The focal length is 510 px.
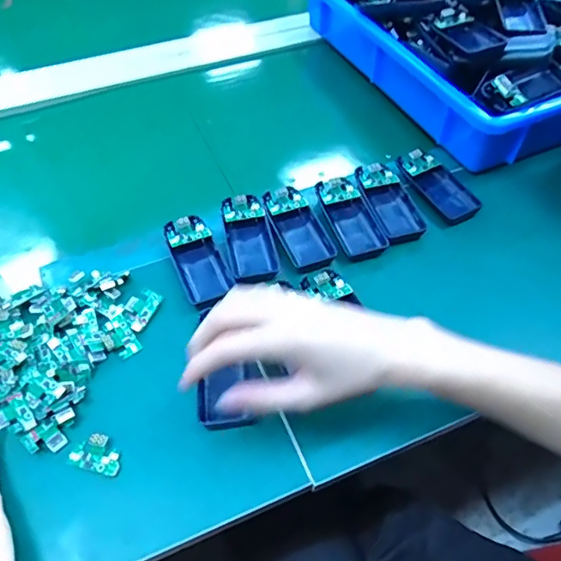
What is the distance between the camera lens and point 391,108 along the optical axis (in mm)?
663

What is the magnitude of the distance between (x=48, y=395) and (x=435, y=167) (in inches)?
17.59

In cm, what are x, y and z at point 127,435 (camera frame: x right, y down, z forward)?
(-12.0, 12.2, 40.1)

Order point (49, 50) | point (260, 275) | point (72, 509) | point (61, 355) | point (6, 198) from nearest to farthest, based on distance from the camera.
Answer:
point (72, 509) < point (61, 355) < point (260, 275) < point (6, 198) < point (49, 50)

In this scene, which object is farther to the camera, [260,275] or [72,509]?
[260,275]

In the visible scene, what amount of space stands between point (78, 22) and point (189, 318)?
0.84 m

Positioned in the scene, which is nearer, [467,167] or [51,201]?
[467,167]

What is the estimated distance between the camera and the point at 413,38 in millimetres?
619

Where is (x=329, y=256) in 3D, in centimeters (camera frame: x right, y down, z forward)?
(4.8, -2.4, 49.2)

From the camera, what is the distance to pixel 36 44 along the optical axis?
3.387 feet

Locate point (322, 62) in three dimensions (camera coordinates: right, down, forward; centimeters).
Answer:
(6.3, -32.4, 75.6)

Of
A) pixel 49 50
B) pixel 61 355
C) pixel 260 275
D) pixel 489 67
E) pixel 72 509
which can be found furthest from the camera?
pixel 49 50

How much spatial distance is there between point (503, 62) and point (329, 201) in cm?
23.8

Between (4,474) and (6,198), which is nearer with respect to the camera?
(4,474)

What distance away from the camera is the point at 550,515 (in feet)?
3.53

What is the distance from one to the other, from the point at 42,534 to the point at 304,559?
10.19 inches

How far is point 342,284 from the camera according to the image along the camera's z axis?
1.521 feet

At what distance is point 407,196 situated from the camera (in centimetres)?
54.1

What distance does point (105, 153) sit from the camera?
0.67m

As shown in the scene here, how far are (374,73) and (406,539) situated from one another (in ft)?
1.81

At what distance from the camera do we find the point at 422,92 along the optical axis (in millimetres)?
579

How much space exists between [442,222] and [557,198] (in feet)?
0.53

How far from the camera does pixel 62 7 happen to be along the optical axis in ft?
3.21
